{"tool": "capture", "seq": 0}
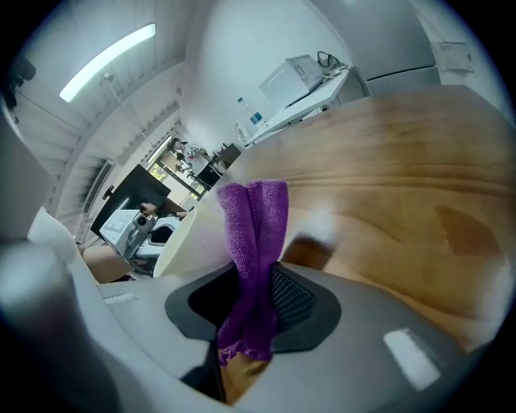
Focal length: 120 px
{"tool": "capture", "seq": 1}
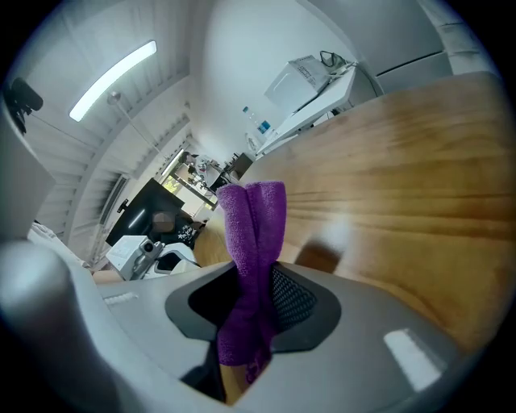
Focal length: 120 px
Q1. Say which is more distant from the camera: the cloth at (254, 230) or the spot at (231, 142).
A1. spot at (231, 142)

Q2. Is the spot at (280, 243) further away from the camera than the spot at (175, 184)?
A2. no

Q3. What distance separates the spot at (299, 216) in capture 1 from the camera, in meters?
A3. 0.168

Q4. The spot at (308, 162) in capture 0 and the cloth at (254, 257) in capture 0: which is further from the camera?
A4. spot at (308, 162) in capture 0

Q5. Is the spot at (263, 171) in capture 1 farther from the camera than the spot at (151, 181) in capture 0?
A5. no

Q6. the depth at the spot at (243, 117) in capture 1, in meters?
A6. 2.070

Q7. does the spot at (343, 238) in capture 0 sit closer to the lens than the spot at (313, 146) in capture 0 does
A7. yes

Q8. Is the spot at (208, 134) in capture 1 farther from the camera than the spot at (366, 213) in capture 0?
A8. yes

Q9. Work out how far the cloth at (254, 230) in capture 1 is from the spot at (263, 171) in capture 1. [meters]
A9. 0.387

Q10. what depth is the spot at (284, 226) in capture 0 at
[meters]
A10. 0.102

